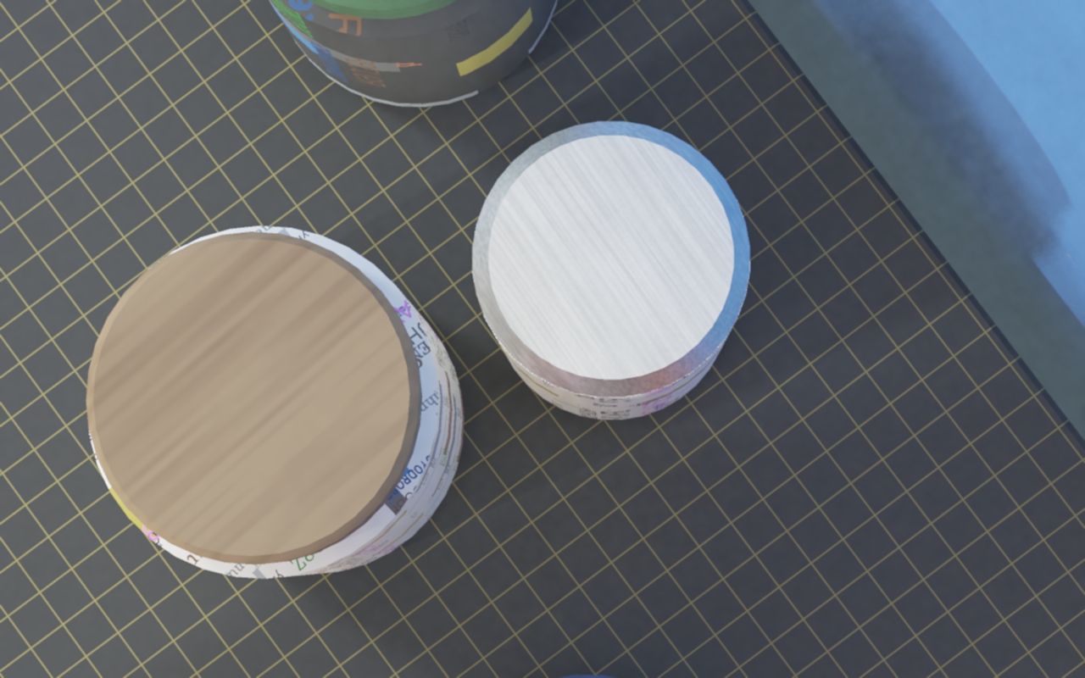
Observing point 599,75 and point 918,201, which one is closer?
point 599,75

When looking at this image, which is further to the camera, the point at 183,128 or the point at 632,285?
the point at 183,128

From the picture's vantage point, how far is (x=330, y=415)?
631 mm

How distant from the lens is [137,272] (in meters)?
0.77

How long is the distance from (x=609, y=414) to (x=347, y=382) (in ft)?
0.38

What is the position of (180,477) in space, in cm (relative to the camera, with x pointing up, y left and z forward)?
(-3.2, 8.3, 63.0)

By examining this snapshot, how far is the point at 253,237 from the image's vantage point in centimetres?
63.5

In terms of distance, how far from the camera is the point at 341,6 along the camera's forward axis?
646 mm

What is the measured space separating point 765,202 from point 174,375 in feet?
0.68

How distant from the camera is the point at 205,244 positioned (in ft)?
2.08

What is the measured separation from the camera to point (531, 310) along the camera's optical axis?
25.40 inches

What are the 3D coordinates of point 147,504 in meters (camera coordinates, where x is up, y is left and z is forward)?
(-0.038, 0.091, 0.630)

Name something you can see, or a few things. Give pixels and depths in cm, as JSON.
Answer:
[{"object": "can", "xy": [611, 268], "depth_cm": 64.5}]

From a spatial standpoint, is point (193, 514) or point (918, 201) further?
point (918, 201)

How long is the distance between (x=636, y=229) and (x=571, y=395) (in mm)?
46

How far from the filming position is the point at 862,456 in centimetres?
76.2

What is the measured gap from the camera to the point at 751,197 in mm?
769

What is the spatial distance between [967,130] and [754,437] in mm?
104
